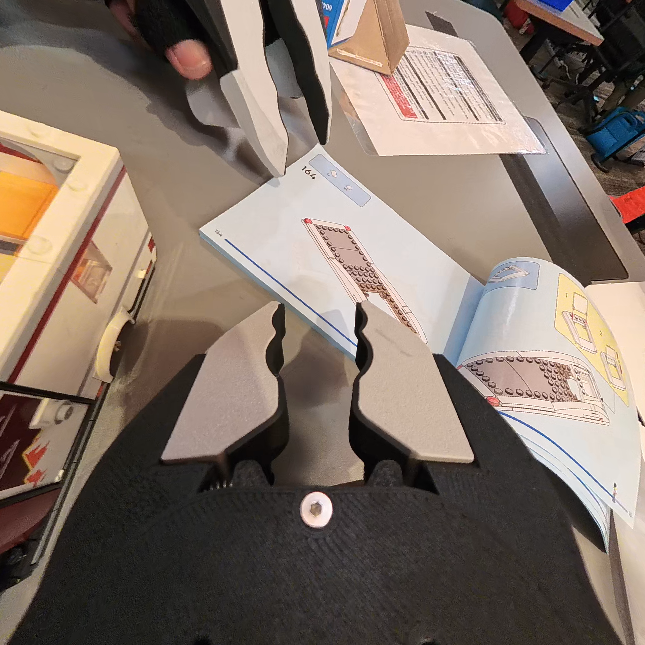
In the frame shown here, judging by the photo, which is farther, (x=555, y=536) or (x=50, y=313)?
(x=50, y=313)

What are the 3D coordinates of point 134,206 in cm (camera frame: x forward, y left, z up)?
(11.5, 8.0, 4.9)

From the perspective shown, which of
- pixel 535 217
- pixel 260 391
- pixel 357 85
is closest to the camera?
pixel 260 391

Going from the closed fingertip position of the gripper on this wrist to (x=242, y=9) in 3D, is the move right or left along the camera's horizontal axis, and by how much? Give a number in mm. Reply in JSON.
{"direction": "left", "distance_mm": 37}

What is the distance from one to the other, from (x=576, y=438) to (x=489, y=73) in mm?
495

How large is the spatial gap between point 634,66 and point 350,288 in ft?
13.54

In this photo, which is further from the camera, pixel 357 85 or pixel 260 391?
pixel 357 85

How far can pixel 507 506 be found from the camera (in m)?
0.05

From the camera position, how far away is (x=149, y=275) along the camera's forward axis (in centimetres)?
14.5

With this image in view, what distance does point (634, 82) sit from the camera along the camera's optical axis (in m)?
2.54

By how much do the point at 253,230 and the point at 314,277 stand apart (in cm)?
4.9

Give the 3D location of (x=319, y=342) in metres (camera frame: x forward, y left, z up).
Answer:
(0.167, 0.002, -0.013)

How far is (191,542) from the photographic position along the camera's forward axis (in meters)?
0.05

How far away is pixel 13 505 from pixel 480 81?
1.881 ft

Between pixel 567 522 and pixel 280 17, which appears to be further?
pixel 280 17

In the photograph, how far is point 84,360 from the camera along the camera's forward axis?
0.333ft

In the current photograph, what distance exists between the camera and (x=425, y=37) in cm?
36.3

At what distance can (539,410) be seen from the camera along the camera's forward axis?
140 mm

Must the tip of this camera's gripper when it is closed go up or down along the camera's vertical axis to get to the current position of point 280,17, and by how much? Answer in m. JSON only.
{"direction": "up", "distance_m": 0.171}

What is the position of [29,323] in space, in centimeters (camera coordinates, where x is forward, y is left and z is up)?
(7.2, 7.8, 0.0)

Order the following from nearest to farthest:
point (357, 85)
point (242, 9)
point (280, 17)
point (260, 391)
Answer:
point (260, 391) < point (242, 9) < point (280, 17) < point (357, 85)

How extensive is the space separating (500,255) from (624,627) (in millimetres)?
265

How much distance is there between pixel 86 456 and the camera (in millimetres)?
115

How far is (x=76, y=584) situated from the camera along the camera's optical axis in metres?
0.04

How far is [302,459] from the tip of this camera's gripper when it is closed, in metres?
0.08

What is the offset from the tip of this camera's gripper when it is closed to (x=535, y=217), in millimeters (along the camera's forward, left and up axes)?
(153, -235, 107)

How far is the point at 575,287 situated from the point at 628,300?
0.19 metres
